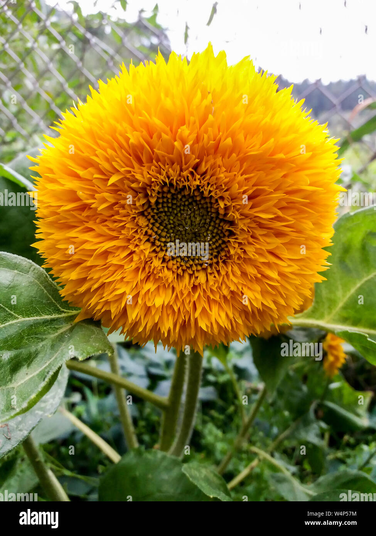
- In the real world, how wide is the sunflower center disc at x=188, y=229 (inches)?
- roughly 1.7in
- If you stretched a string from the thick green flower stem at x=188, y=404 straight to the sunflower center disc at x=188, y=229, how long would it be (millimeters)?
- Around 119mm, point to point.
